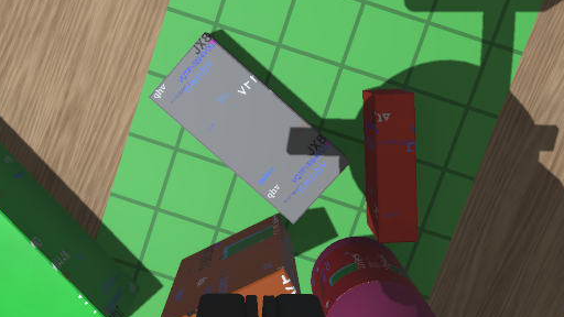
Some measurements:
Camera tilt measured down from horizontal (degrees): 81
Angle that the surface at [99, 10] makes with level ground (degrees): 0
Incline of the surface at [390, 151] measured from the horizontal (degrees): 0
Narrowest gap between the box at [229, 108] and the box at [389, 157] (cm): 1.2
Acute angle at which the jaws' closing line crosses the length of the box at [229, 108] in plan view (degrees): 40
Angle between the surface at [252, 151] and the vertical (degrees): 90
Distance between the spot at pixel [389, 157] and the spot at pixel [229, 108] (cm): 8.9
